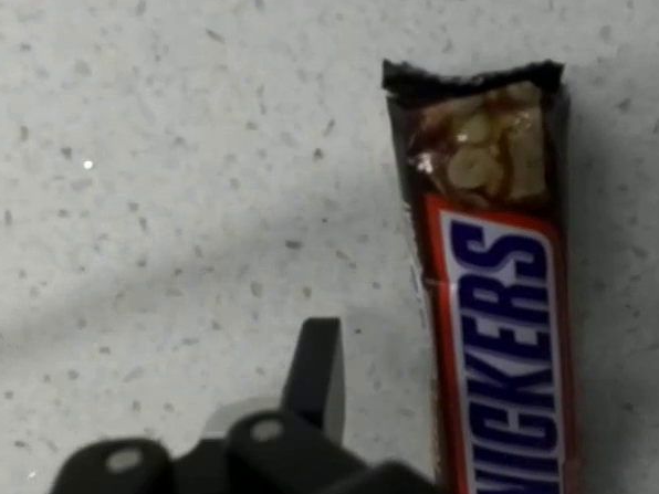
Between the surface at (303, 178) and the surface at (301, 493), which is further from where the shot was taken? Answer: The surface at (303, 178).
Where along the depth axis is the surface at (518, 388), counting from the camera? Answer: Approximately 15.6 cm.
How far is it from the surface at (268, 263) over to the surface at (301, 493)? Answer: Approximately 8.1 cm.
What is the distance between the surface at (303, 178) and the surface at (561, 13), measured point to point? Answer: Approximately 6.1 cm.
Is the surface at (448, 412) more distant from the camera than 6 cm? (yes/no) Answer: Yes.
